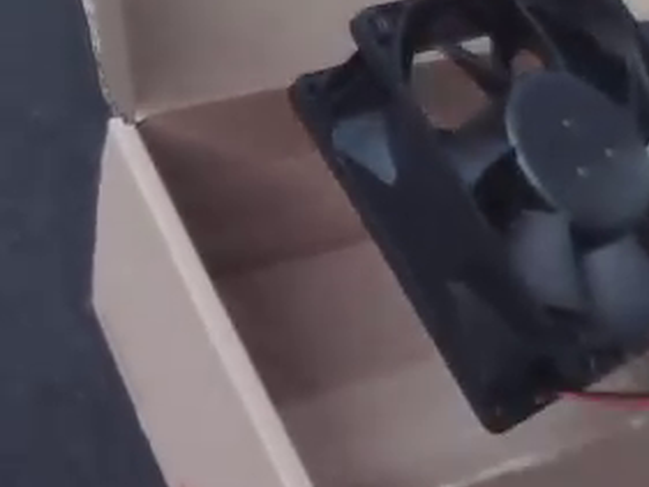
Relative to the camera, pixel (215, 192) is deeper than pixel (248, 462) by 0.08 m.
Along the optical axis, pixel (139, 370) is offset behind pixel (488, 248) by 0.10 m.
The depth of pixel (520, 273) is 0.27 m.
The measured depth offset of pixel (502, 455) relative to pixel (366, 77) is 0.11 m.
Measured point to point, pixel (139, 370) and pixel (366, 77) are 0.12 m apart.
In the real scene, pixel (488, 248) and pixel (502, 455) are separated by 0.15 m, point to point.
